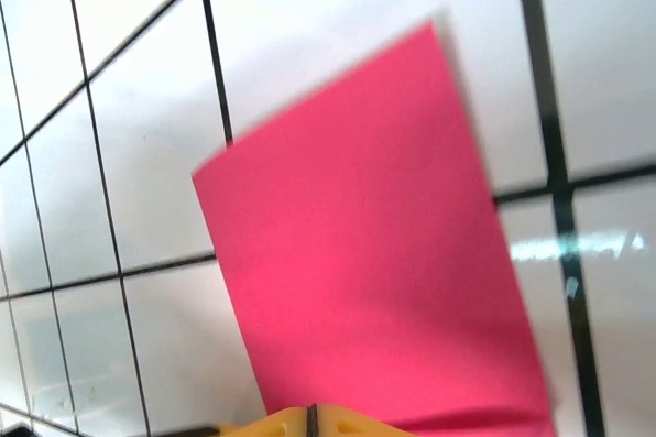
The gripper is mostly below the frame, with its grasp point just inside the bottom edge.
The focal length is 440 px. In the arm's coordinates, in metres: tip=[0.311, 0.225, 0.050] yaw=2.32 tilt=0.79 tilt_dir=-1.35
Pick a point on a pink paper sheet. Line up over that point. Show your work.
Pink paper sheet: at (351, 217)
Where the gripper would land: (402, 379)
Gap right in the picture ≈ -0.015 m
Gap up in the picture ≈ 0.045 m
Picture right, in the arm's axes = (cos(yaw), sin(yaw)) = (cos(2.32), sin(2.32)) = (-0.681, 0.732)
Picture up, in the arm's axes = (-sin(yaw), cos(yaw)) = (-0.732, -0.681)
Move = gap right × picture right + gap up × picture up = -0.015 × (-0.681, 0.732) + 0.045 × (-0.732, -0.681) = (-0.023, -0.042) m
New position = tip + move = (0.311, 0.225) + (-0.023, -0.042) = (0.288, 0.183) m
Distance to move = √((-0.023)² + (-0.042)²) = 0.048 m
Lined up to begin with (within 0.02 m)? 0.048 ≥ 0.02, so no
